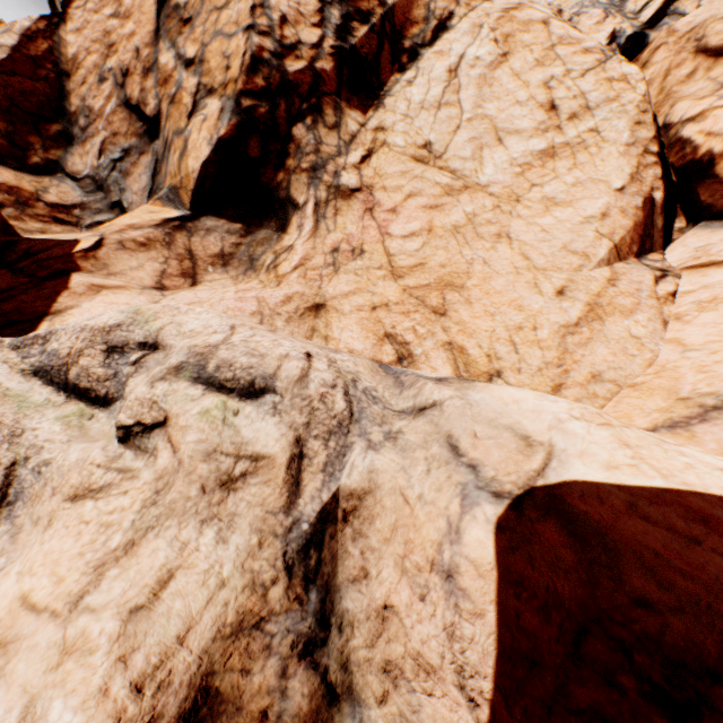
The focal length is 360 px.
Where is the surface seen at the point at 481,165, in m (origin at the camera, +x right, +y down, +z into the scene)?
(3.99, -6.50, 11.98)

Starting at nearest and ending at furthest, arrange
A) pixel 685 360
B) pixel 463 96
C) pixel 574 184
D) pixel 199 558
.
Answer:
pixel 199 558
pixel 685 360
pixel 574 184
pixel 463 96

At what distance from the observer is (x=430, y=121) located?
1241 centimetres

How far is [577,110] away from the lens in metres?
12.2

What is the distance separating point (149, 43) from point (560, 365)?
17.4 metres

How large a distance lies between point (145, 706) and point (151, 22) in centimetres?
1898

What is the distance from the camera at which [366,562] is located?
2.98 metres

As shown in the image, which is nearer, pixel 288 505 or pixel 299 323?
pixel 288 505

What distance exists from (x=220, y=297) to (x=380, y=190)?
19.3ft

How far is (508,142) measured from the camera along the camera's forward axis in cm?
1215

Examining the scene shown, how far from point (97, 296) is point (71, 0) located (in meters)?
15.9

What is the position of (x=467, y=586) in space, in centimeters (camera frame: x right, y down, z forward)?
(65, 140, 224)

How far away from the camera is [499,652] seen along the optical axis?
6.85 feet

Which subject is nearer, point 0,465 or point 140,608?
point 140,608

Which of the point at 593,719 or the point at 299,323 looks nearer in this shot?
the point at 593,719

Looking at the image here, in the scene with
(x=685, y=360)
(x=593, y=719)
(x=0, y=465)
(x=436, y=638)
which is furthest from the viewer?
(x=685, y=360)

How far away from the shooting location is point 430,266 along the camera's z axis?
32.3ft

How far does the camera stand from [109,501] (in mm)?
3672

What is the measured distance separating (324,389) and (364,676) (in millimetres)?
2409

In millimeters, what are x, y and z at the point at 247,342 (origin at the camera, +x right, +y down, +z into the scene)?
(-1332, -219, 4242)

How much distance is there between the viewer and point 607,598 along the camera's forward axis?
176cm

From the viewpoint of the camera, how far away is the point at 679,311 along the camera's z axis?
8922 millimetres

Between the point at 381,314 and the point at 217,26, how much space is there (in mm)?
11104
